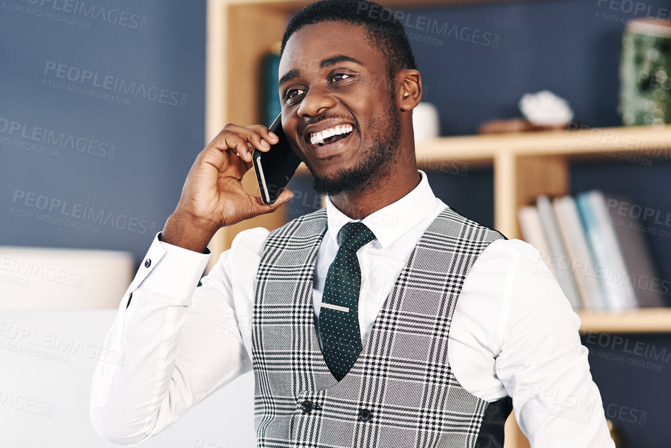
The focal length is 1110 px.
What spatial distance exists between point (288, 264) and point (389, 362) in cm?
23

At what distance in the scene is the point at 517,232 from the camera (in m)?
2.52

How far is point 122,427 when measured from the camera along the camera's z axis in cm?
135

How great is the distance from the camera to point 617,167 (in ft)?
8.98

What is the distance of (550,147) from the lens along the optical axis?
2491 millimetres

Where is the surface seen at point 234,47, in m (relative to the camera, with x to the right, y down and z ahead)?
(-0.25, -0.44, 2.73)

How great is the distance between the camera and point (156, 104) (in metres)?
3.14

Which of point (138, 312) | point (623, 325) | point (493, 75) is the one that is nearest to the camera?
point (138, 312)

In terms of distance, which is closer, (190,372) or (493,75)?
(190,372)

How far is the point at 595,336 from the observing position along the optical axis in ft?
8.77

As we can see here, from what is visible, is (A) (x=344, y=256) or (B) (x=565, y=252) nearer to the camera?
(A) (x=344, y=256)

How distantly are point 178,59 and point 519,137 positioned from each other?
110 centimetres

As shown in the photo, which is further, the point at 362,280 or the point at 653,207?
the point at 653,207

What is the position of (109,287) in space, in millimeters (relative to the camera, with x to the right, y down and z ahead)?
(-586, 166, 2870)

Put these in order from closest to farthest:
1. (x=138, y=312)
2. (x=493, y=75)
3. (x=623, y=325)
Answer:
(x=138, y=312) < (x=623, y=325) < (x=493, y=75)

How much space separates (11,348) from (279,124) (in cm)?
47

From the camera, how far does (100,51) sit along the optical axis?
3.21m

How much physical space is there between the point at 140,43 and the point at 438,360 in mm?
2042

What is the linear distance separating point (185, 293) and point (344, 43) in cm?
40

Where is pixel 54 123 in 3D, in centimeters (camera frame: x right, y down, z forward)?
(-82, -29, 322)

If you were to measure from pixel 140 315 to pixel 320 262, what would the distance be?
284 mm

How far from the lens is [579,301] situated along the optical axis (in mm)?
2469

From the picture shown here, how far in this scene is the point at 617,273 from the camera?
2465mm
